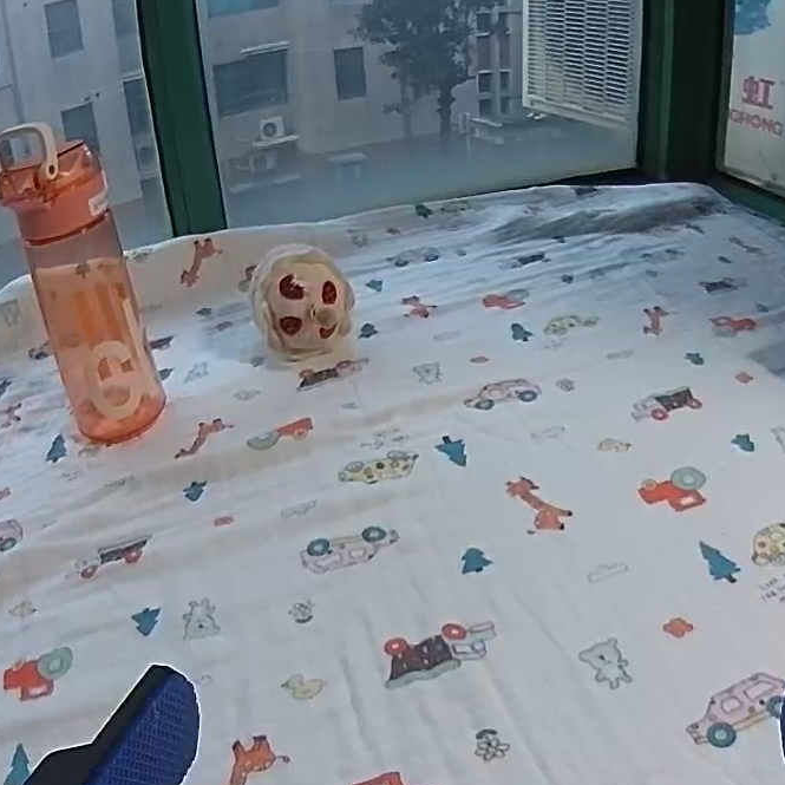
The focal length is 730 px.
**Question:** Tell me how wide the small round toy is.
**Answer:** approximately 3 in

**Question:** What is the distance between the white cloth at (439,534) and the small round toy at (306,303), measured point to point?
**Answer:** approximately 9 in

**Question:** Which one is less deep in the scene, the white cloth or the small round toy?
**Answer:** the white cloth

